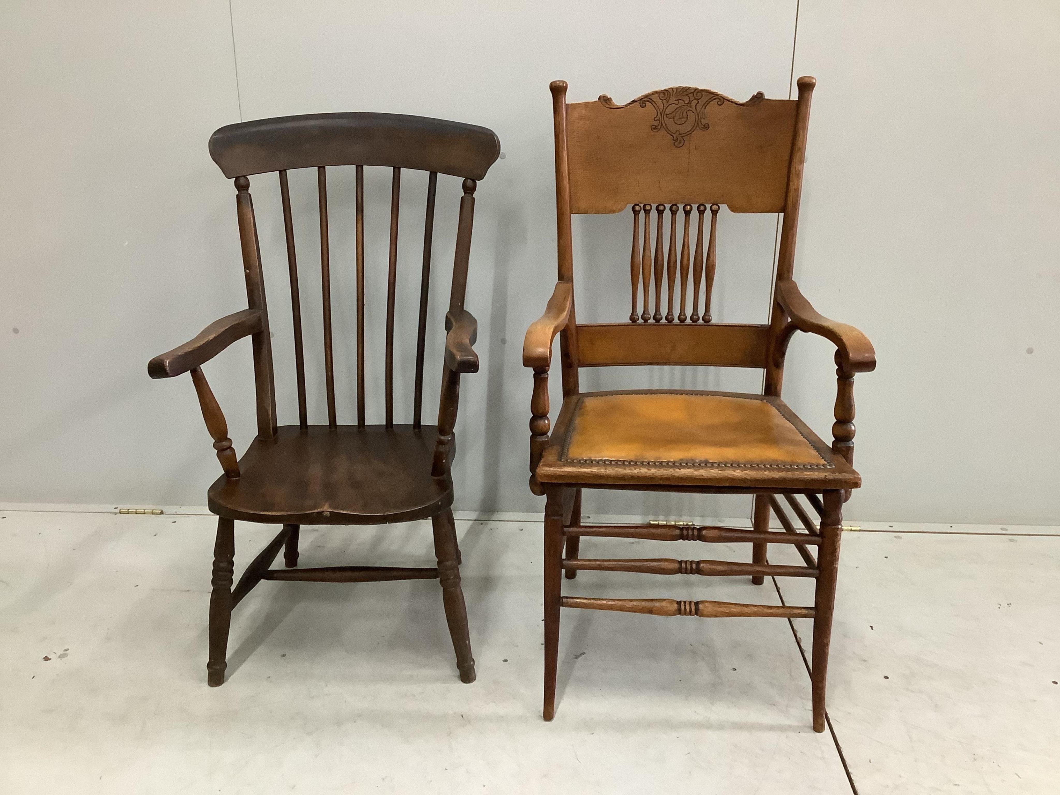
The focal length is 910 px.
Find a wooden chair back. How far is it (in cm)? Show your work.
Pixel: (356, 152)
Edges: (273, 435), (378, 113)
Apparent span = sqrt((378 - 273)^2 + (435 - 113)^2) = 339 px
Physical span ≈ 64.1 cm
Distance from the camera = focal length * physical span / apparent span = 910 * 64.1 / 339 = 172.1 cm
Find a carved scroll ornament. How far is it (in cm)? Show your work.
Pixel: (681, 109)
Edges: (600, 103), (763, 96)
Apparent span = sqrt((763 - 600)^2 + (103 - 96)^2) = 163 px
Physical span ≈ 30.5 cm
Distance from the camera = focal length * physical span / apparent span = 910 * 30.5 / 163 = 170.3 cm
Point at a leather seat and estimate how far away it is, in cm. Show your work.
Pixel: (687, 441)
Edges: (553, 435), (859, 476)
Apparent span = sqrt((859 - 553)^2 + (476 - 435)^2) = 309 px
Physical span ≈ 51.3 cm
Distance from the camera = focal length * physical span / apparent span = 910 * 51.3 / 309 = 151.1 cm
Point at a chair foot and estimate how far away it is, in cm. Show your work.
Pixel: (825, 601)
Edges: (816, 730), (833, 491)
Apparent span = sqrt((833 - 816)^2 + (730 - 491)^2) = 240 px
Physical span ≈ 39.3 cm
Distance from the camera = focal length * physical span / apparent span = 910 * 39.3 / 240 = 149.0 cm
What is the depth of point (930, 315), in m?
2.016
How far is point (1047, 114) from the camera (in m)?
1.881
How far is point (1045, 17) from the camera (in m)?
1.827
